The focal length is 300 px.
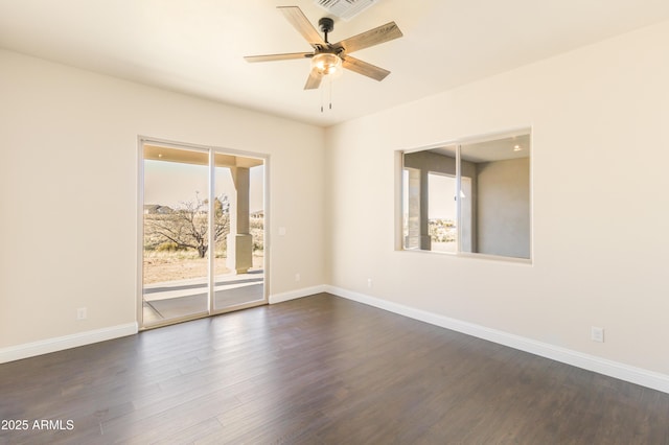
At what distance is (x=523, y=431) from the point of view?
2.01m

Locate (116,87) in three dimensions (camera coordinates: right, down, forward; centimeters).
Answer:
(-253, -157, 352)

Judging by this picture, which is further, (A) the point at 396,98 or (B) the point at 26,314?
(A) the point at 396,98

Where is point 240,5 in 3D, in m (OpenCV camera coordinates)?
(-0.71, -1.64, 2.29)

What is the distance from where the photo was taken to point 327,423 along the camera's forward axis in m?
2.09

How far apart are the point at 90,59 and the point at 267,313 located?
3.60 meters

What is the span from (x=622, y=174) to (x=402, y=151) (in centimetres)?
250

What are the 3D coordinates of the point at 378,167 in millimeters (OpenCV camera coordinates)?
(693, -856, 4730)

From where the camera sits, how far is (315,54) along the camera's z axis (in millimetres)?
2377

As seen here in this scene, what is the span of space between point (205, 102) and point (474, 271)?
4158 mm

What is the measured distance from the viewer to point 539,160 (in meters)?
3.12

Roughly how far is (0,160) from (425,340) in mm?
4737

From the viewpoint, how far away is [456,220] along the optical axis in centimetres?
397

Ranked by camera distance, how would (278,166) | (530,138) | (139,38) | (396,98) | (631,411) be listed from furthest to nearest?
(278,166)
(396,98)
(530,138)
(139,38)
(631,411)

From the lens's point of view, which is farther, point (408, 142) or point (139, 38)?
point (408, 142)

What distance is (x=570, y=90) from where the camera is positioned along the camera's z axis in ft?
9.56

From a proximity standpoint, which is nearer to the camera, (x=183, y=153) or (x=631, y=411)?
(x=631, y=411)

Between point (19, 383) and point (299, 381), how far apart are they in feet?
7.75

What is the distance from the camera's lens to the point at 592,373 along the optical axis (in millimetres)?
2744

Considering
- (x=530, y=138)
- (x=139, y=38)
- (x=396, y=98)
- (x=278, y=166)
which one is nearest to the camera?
(x=139, y=38)

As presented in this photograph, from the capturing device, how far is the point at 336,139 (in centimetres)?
542

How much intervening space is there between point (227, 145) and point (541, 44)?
3865mm

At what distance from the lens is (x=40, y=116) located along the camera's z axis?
3.11 m
